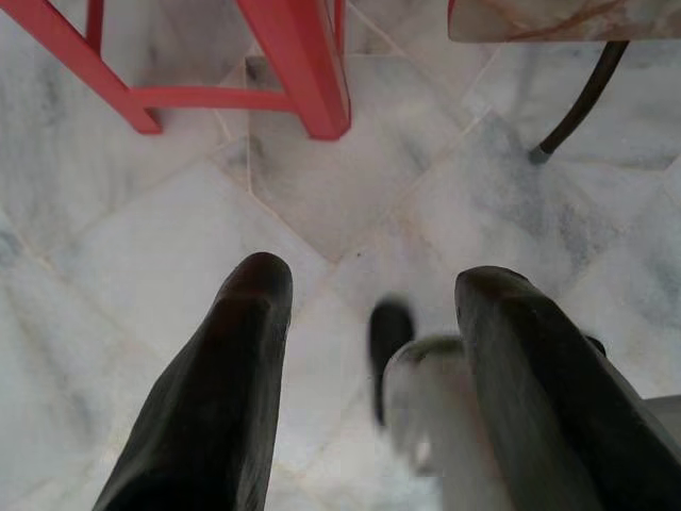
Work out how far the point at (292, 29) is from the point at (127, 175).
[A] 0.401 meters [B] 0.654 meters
[A] 0.401 meters
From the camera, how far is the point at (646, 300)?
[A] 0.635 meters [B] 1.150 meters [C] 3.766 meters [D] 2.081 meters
[A] 0.635 meters
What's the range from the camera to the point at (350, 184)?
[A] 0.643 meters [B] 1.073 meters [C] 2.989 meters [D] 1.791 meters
[A] 0.643 meters
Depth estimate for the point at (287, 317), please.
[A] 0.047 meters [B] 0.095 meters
[B] 0.095 meters
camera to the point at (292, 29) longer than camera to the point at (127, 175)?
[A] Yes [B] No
[B] No
